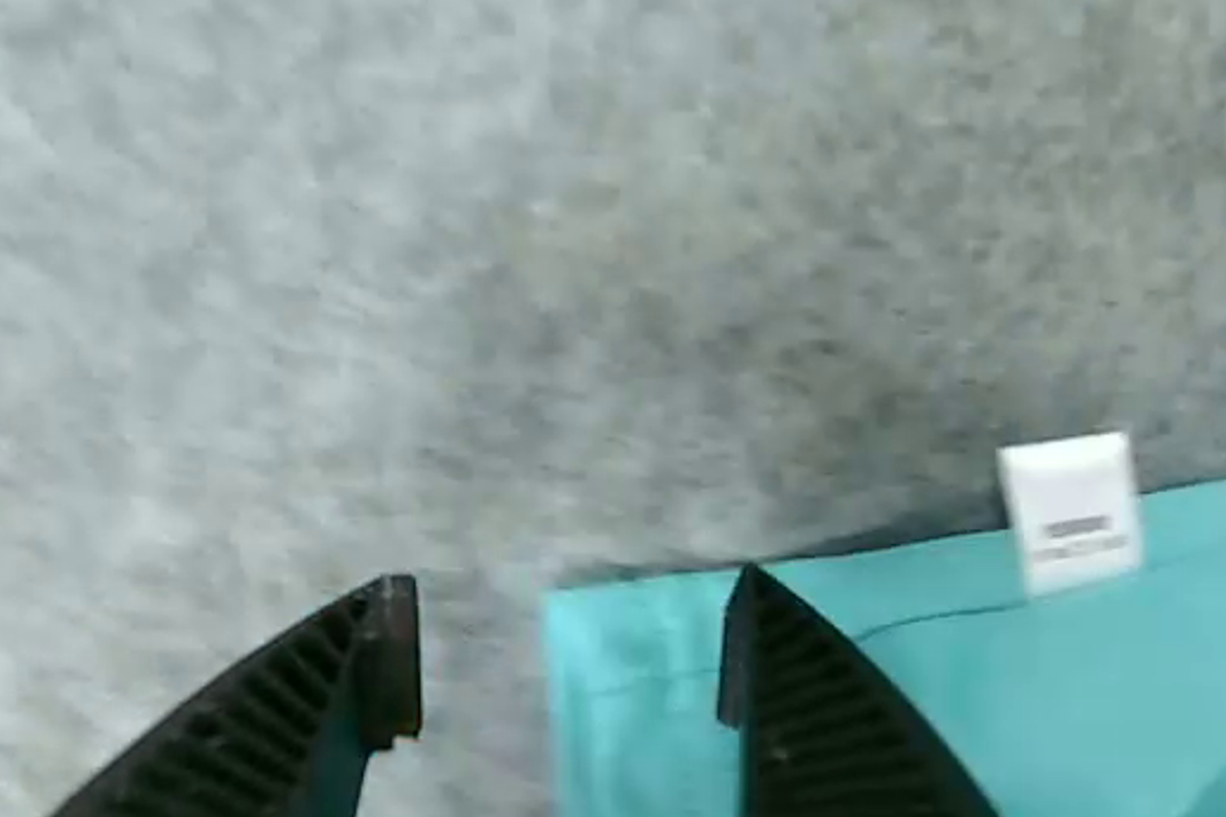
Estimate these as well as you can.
What's the distance to the white tag from the camera position in cm?
14 centimetres.

